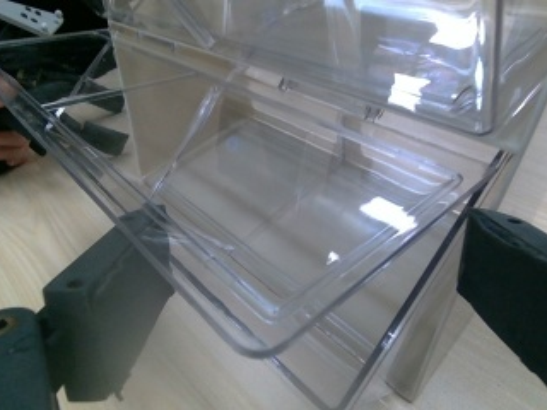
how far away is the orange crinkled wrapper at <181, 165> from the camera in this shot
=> No orange crinkled wrapper in view, so I can't say.
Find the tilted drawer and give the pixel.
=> <281, 197>
